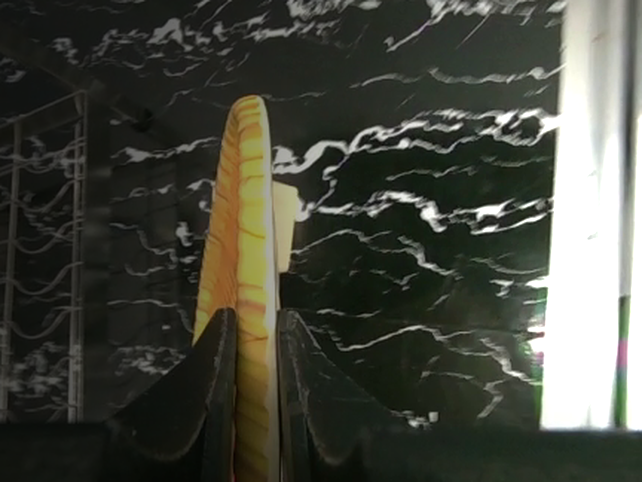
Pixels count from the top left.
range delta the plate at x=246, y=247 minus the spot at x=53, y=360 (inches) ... -14.9
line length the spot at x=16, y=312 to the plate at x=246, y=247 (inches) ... 20.0
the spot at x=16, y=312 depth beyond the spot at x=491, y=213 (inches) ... 6.2
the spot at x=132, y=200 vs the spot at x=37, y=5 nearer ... spot at x=132, y=200
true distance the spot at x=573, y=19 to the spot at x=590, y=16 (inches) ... 0.4
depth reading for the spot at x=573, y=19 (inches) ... 15.9
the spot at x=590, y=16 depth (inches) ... 15.7
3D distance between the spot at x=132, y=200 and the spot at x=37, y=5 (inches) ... 12.3
